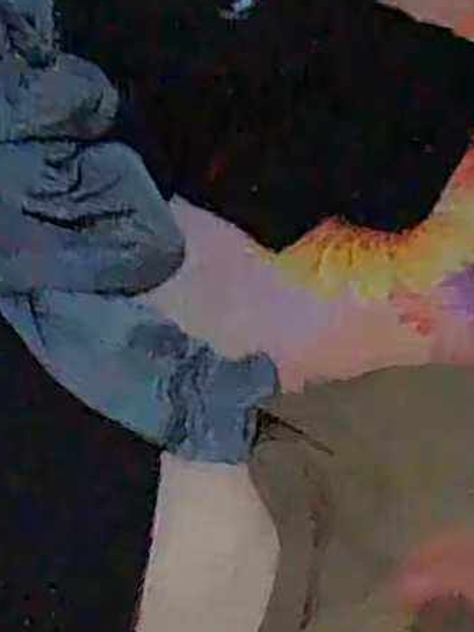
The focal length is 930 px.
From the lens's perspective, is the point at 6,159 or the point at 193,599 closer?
the point at 193,599

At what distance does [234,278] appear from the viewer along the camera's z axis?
2.204ft

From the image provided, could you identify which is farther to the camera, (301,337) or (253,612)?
(301,337)

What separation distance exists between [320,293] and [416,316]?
7.0cm

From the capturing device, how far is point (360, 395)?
59.2cm

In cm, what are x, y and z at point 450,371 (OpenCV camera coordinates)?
(13.7, 3.6, 59.7)

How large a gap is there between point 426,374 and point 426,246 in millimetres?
129

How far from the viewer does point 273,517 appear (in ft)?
1.817

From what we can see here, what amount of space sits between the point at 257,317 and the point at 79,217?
164mm

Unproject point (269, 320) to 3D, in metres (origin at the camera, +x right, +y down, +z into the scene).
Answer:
(0.022, 0.004, 0.645)

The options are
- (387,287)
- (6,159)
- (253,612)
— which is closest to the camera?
(253,612)

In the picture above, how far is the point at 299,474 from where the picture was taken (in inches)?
22.42

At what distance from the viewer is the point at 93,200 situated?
72.1 cm

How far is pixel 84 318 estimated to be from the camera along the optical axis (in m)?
0.659

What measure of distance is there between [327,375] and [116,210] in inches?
8.45

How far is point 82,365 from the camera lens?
0.628 meters

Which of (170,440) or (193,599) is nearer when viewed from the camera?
(193,599)

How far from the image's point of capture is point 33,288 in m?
0.679

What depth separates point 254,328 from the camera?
63.9 centimetres

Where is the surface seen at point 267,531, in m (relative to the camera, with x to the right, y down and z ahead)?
(0.018, 0.130, 0.549)

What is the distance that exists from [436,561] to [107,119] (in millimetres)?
488

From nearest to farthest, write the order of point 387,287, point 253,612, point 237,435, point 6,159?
point 253,612 → point 237,435 → point 387,287 → point 6,159

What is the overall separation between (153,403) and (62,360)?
0.071 metres
